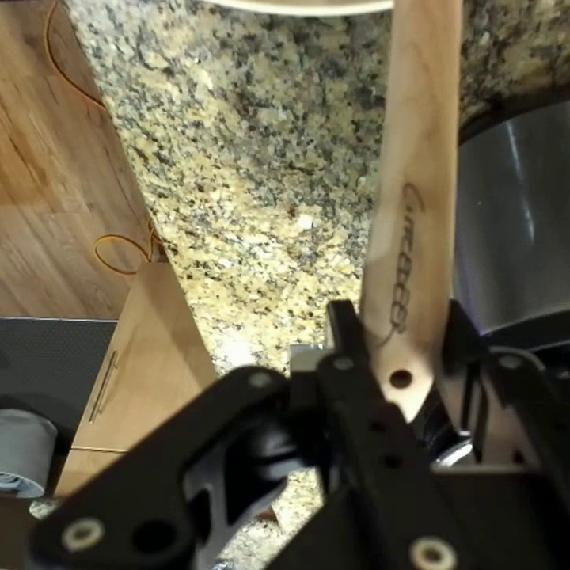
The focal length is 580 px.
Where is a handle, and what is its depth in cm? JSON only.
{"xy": [411, 248], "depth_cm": 14.4}
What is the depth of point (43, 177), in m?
1.717
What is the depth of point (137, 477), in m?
0.092
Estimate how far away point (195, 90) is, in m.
0.389
